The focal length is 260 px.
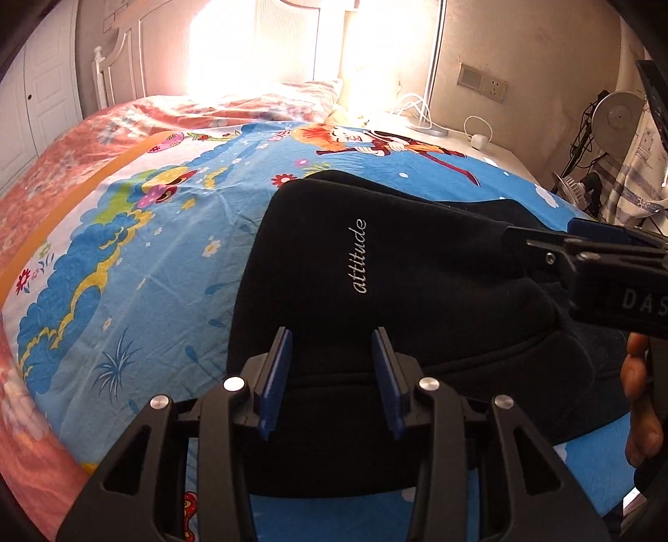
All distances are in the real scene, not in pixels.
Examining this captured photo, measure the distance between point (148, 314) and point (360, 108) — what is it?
852 mm

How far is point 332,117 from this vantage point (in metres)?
0.574

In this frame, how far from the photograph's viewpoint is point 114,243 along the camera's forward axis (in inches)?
8.67

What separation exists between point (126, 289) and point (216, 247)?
98mm

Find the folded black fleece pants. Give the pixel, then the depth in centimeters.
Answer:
[418,292], 14.9 centimeters

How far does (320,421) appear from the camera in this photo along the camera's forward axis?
103 mm

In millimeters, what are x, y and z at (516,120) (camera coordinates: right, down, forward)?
(630, -527, 588)

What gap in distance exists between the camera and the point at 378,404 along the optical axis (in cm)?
10.8

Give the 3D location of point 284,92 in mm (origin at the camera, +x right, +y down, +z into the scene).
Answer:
(-130, -490, 556)

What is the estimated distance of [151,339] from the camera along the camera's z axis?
0.149 meters

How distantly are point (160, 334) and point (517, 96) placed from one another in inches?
41.02

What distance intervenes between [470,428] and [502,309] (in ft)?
0.358

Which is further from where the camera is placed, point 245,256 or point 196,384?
point 245,256

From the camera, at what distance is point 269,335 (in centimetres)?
12.6

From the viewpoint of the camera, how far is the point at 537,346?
125mm

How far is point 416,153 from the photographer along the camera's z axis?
0.385 m

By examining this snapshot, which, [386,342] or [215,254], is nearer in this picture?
[386,342]

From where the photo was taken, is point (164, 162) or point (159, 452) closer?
point (159, 452)
